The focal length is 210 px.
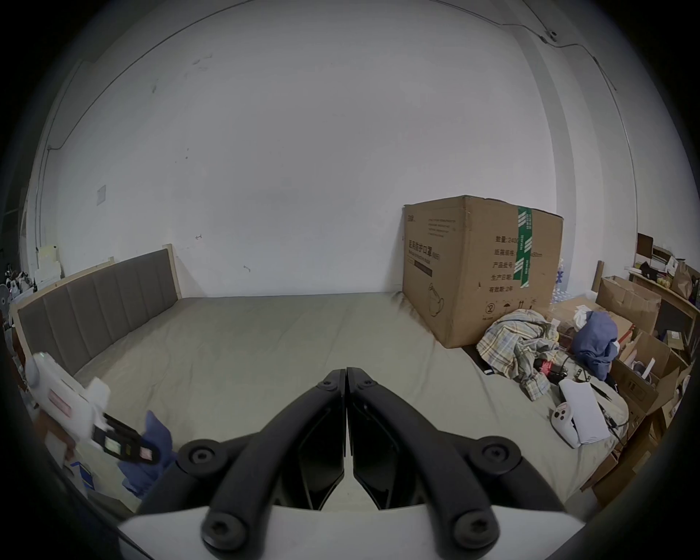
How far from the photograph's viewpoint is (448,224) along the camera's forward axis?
2.026 feet

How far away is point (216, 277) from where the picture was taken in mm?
1144

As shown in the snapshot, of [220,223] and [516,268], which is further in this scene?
[220,223]

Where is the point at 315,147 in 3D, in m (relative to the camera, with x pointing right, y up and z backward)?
(-0.188, 0.725, -0.967)

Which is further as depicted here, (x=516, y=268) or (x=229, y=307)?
(x=229, y=307)

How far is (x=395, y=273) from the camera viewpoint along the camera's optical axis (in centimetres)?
119.2

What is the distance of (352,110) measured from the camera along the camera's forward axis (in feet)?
2.983

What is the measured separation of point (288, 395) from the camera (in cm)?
46.2

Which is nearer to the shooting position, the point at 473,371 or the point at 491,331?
the point at 473,371

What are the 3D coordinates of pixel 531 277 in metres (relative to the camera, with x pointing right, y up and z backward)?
(0.663, 0.011, -0.572)

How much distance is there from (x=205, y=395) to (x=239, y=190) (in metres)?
1.046

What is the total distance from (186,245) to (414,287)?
55.67 inches

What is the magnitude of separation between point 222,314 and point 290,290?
0.417m

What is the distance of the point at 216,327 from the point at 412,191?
1204mm

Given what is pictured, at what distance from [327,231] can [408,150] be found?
65.1 centimetres

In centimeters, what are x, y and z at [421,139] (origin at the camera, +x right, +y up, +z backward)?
(40.6, 80.9, -96.2)

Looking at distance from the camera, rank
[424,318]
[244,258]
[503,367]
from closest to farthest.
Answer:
1. [503,367]
2. [424,318]
3. [244,258]

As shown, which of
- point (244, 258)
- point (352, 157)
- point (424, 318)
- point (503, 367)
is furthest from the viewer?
point (244, 258)

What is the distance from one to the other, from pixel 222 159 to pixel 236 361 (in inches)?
44.13

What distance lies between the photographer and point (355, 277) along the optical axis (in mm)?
1185

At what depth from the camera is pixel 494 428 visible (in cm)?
30.9

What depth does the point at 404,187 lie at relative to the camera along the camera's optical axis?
104.9 centimetres

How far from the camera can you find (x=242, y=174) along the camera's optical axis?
3.223 feet
